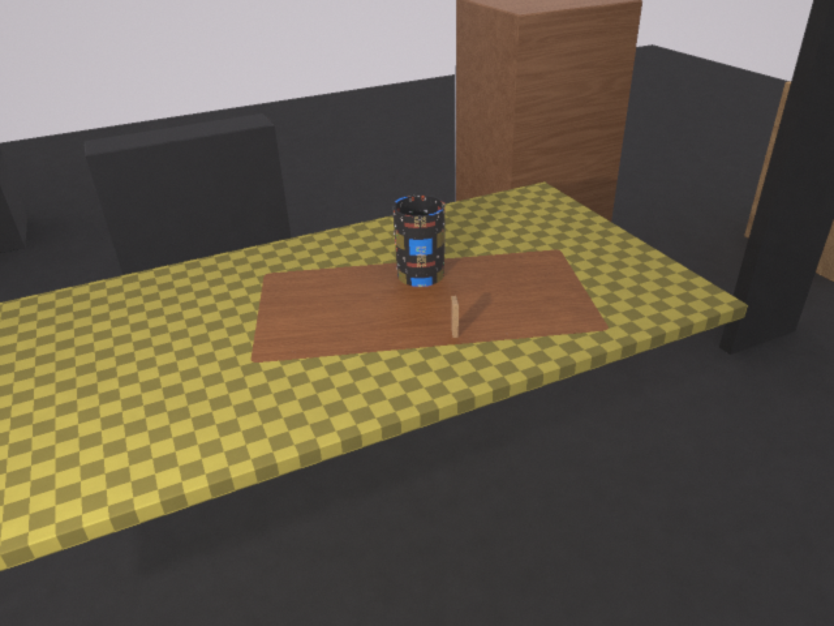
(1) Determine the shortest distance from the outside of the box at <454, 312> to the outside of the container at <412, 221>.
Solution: 0.149 meters
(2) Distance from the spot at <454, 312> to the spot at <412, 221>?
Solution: 0.205 meters
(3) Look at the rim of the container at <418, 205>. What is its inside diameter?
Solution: 0.090 meters
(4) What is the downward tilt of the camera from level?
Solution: 33°
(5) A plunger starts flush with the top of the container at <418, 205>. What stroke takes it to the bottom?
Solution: 0.144 meters
